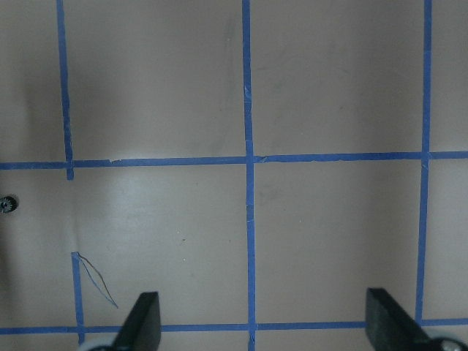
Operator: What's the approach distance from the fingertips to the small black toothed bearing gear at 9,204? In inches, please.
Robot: 11.9 inches
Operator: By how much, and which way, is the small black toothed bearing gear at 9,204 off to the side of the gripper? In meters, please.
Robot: Left: 0.323 meters
